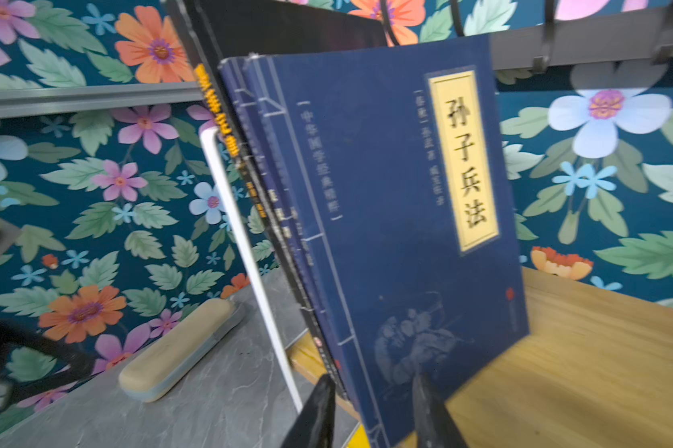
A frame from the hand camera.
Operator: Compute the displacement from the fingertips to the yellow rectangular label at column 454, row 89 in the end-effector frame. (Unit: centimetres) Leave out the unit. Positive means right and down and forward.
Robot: 4.8, -8.6, 10.4
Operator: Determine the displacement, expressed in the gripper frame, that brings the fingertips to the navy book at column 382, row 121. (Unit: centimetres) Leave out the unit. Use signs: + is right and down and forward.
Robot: 0.7, -7.3, 7.9
